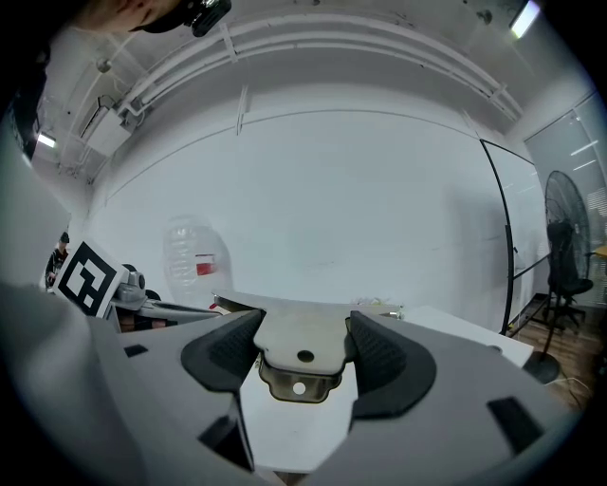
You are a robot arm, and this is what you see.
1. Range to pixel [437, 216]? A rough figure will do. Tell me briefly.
About 744 millimeters from the camera.
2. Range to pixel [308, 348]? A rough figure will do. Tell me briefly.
About 70 millimeters from the camera.
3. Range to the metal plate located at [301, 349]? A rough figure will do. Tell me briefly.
About 69 millimeters from the camera.
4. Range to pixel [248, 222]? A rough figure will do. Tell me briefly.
About 811 millimeters from the camera.
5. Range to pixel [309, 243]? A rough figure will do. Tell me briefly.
About 777 millimeters from the camera.
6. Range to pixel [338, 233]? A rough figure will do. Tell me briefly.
About 773 millimeters from the camera.
